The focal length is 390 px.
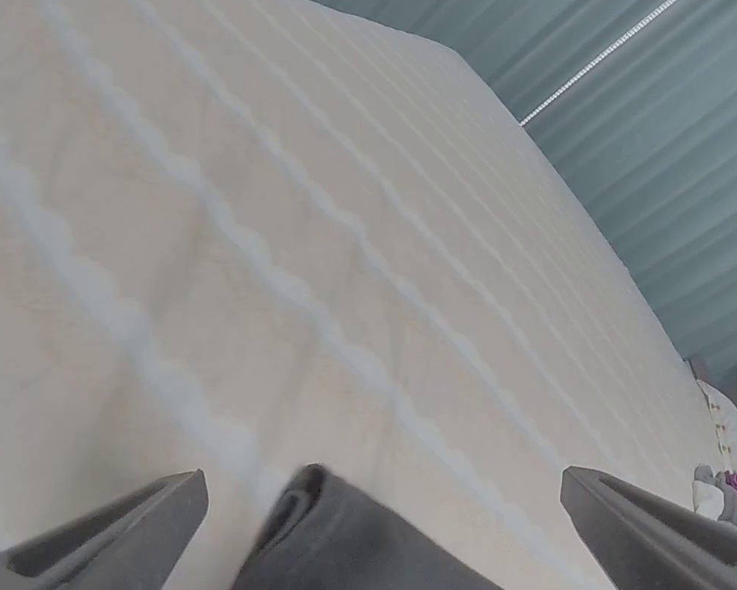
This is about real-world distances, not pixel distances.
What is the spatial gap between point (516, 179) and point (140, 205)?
0.62 metres

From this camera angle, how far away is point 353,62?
432 millimetres

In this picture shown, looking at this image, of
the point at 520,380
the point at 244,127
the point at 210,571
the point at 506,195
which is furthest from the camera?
the point at 506,195

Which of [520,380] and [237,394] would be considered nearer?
[237,394]

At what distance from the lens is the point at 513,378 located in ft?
0.96

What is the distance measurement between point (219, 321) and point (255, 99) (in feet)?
0.60

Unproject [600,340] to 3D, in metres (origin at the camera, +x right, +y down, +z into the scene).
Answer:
(0.333, 0.066, 0.503)

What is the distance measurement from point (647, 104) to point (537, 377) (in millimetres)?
1323

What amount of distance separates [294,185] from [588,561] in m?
0.35

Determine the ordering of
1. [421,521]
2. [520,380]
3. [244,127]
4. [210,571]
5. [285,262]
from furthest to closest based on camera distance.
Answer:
[520,380] > [244,127] > [285,262] > [421,521] > [210,571]

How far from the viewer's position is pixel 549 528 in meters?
0.23

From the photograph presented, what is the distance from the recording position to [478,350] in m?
0.28

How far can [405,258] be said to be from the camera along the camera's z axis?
277 mm

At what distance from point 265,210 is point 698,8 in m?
1.58

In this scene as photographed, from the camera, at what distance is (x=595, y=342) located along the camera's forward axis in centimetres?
48.2

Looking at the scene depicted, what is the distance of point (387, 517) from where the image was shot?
15.2 centimetres

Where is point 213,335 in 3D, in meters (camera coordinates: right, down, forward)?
(-0.064, 0.017, 0.155)

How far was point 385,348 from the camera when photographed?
0.713 feet

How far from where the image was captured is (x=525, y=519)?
21.8 centimetres

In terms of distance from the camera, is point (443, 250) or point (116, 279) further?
point (443, 250)

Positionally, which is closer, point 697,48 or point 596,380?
point 596,380

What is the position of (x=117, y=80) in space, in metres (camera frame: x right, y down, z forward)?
(-0.147, -0.124, 0.186)

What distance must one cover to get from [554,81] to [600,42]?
215 mm
